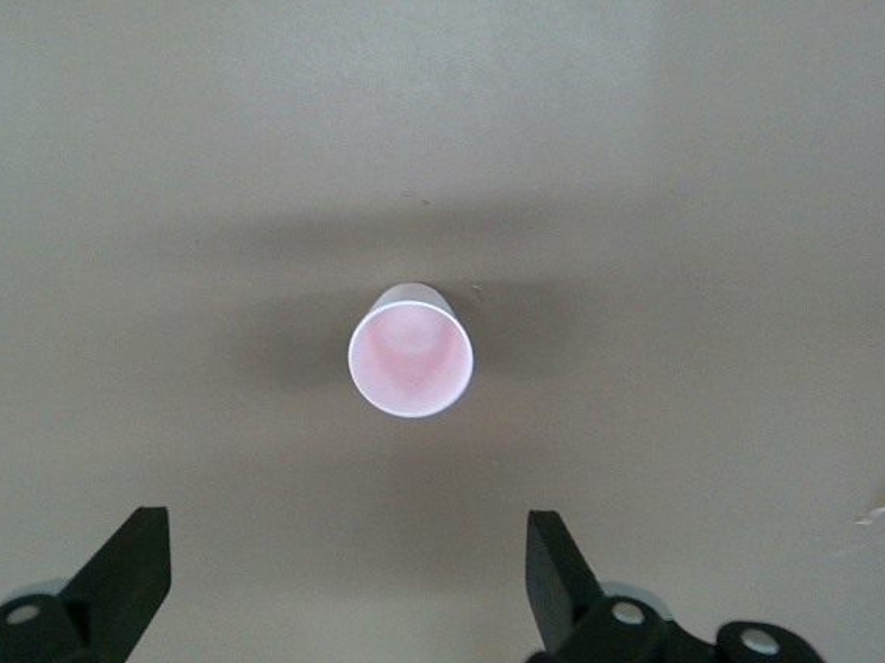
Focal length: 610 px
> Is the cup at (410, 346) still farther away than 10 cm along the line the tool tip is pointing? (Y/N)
Y
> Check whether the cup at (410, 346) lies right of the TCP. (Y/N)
Y
